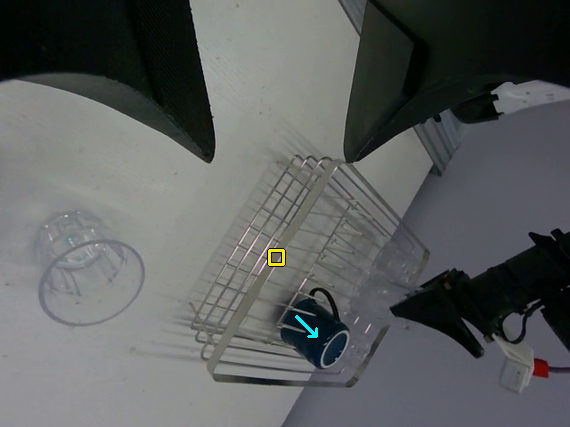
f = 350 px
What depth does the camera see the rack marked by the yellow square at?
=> Relative to the camera, the rack marked by the yellow square sits at a depth of 40.1cm.
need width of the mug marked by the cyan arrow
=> The mug marked by the cyan arrow has a width of 8.9cm.
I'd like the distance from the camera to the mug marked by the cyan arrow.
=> Along the camera's viewing axis, the mug marked by the cyan arrow is 54.5cm out.
